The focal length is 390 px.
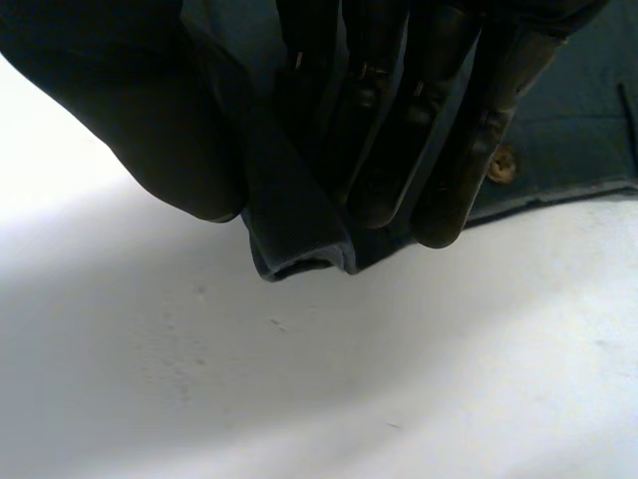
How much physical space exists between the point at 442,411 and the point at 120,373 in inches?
5.12

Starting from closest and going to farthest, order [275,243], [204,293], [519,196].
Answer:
[275,243], [204,293], [519,196]

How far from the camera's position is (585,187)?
200mm

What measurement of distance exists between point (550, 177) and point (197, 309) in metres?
0.18

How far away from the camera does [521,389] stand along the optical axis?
0.18 m

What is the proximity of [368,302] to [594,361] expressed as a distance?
120 millimetres

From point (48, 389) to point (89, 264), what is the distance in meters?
0.05

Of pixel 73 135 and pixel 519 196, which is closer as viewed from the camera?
pixel 73 135

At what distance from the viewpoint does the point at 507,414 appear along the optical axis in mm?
172

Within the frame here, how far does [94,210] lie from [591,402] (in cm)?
23.7

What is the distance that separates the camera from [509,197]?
196mm

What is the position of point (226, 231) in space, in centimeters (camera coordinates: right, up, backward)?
(-3.6, 0.2, -15.9)

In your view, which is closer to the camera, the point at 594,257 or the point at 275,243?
the point at 275,243

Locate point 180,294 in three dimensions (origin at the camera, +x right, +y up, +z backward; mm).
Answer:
(-52, -23, -152)

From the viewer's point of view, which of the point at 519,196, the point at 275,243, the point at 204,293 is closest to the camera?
the point at 275,243

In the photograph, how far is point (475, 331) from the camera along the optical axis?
0.580 feet

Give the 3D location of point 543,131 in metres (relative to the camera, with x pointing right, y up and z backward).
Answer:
(0.119, 0.055, -0.203)

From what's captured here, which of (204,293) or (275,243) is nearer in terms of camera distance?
(275,243)

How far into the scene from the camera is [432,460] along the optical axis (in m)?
0.16

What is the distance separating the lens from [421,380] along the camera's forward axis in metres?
0.17

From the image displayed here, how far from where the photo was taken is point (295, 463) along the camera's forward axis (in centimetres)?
15.0

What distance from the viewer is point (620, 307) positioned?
202 mm

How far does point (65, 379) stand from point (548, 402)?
0.20m
